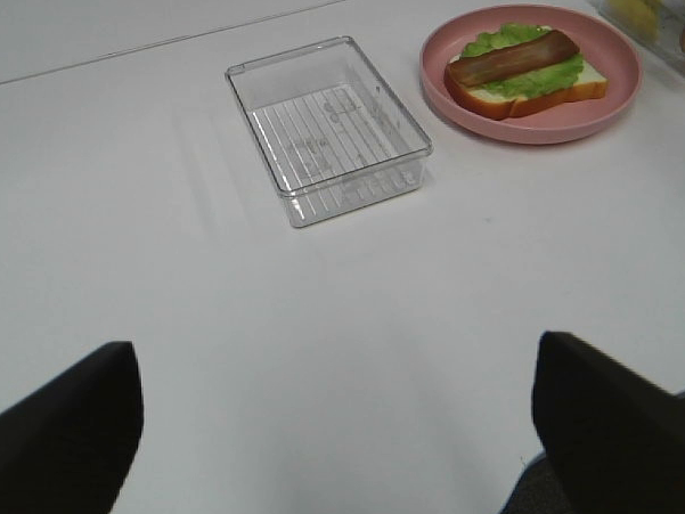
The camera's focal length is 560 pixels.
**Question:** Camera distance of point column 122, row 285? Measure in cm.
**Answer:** around 44.3cm

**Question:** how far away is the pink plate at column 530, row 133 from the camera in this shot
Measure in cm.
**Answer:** around 49.5cm

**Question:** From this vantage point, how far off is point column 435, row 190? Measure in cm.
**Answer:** around 49.0cm

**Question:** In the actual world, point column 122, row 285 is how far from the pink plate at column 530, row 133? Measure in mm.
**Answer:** around 367mm

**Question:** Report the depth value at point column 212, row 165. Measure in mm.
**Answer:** around 524mm

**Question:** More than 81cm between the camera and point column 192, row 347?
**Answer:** no

